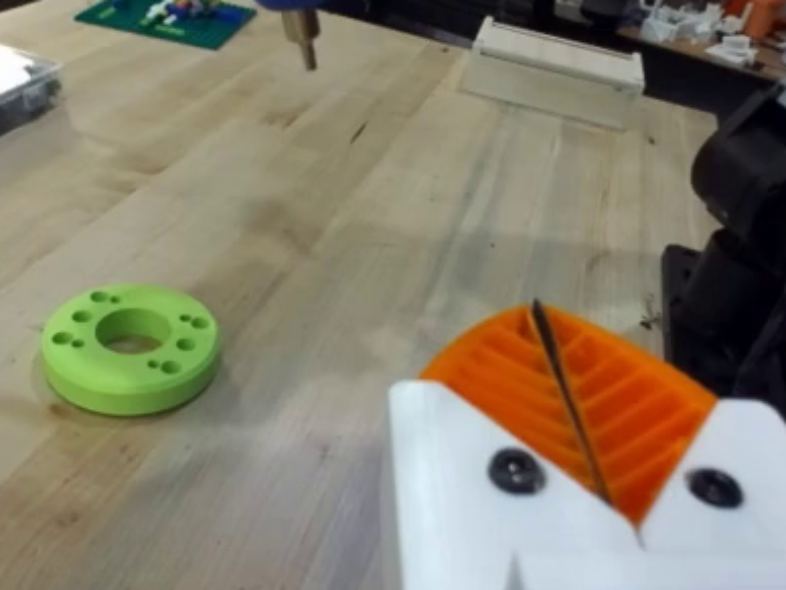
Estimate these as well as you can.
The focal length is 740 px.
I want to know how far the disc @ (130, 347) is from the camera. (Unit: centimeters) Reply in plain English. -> The disc @ (130, 347) is at a depth of 40.5 centimeters.
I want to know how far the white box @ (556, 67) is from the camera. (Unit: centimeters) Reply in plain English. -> The white box @ (556, 67) is at a depth of 82.5 centimeters.
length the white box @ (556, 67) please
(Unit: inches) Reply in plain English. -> The real-world length of the white box @ (556, 67) comes to approximately 7.6 inches.
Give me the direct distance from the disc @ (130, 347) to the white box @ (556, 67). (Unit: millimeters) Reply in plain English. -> The real-world distance between the disc @ (130, 347) and the white box @ (556, 67) is approximately 612 millimeters.
